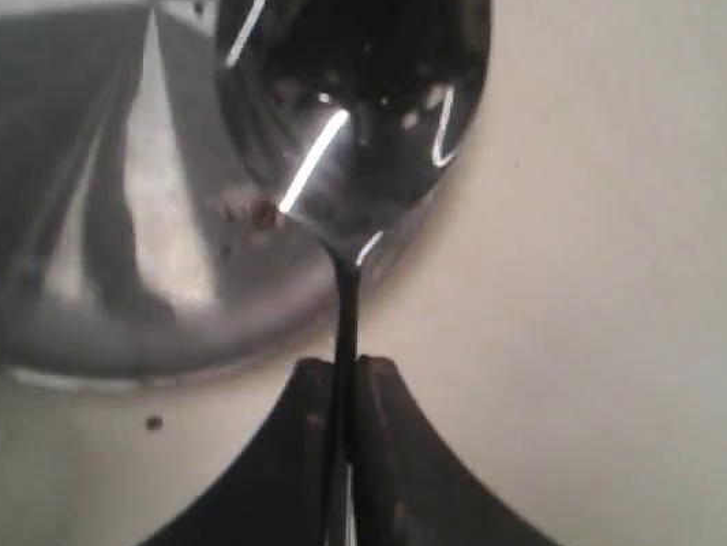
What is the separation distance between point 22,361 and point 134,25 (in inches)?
4.74

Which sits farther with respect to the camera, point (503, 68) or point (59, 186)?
point (503, 68)

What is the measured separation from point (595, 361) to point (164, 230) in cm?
22.6

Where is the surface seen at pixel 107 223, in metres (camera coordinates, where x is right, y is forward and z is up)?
(-0.090, 0.234, 0.017)

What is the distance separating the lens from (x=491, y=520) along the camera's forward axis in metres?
0.072

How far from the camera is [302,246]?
0.866 ft

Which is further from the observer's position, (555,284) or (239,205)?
(555,284)

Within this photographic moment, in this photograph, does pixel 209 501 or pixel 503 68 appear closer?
pixel 209 501

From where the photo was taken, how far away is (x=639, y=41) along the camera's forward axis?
0.342m

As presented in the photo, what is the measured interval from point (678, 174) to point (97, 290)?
11.73 inches

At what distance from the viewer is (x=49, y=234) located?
22.6 centimetres

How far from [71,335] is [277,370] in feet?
0.263

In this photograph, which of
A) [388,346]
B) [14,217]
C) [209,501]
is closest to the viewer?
[209,501]

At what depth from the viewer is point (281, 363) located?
0.893 feet

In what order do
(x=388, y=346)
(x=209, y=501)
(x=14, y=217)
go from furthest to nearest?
(x=388, y=346), (x=14, y=217), (x=209, y=501)

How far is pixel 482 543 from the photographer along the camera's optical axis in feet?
0.221

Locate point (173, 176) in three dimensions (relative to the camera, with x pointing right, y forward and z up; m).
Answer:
(-0.069, 0.242, 0.035)

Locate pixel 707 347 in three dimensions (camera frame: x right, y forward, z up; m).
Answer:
(0.191, 0.386, -0.041)

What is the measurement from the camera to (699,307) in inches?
14.99

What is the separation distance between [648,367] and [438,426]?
0.132m

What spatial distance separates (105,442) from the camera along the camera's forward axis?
0.805 feet

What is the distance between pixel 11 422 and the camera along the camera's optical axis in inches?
9.10

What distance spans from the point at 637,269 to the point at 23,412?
0.291 meters
